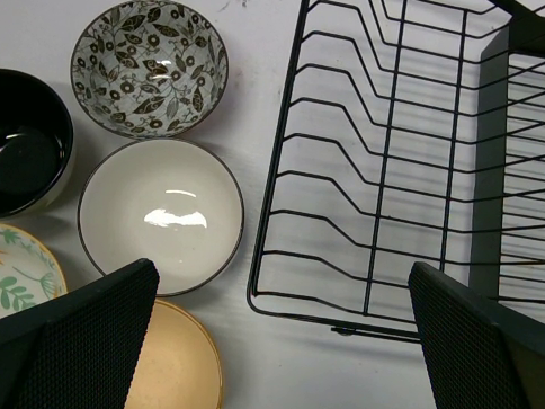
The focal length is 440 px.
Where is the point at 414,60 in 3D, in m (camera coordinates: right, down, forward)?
(0.137, -0.138, 0.419)

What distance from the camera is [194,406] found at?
1.029 ft

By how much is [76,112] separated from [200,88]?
11.0 centimetres

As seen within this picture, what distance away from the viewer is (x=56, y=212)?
37.2 cm

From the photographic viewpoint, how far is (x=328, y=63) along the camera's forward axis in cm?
41.5

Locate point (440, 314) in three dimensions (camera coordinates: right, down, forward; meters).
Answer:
(0.045, 0.030, 0.115)

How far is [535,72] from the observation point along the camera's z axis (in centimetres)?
40.6

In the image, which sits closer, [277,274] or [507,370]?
[507,370]

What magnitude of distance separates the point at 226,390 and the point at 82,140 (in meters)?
0.241

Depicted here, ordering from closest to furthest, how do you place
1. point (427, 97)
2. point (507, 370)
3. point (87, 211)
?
point (507, 370)
point (87, 211)
point (427, 97)

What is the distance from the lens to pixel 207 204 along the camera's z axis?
0.357m

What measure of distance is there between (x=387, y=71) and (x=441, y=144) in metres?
0.086

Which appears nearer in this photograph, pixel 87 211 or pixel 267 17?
pixel 87 211

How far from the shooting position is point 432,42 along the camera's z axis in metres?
0.423

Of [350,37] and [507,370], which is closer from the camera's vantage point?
[507,370]

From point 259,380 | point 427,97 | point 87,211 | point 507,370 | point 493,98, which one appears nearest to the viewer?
point 507,370

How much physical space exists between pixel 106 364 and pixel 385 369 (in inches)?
11.26

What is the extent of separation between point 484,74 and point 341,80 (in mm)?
133

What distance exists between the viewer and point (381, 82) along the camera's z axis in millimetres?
412

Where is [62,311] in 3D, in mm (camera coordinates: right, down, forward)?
(-46, 24, 99)

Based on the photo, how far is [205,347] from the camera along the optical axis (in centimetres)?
30.7

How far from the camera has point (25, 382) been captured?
82 mm

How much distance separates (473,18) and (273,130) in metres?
0.236
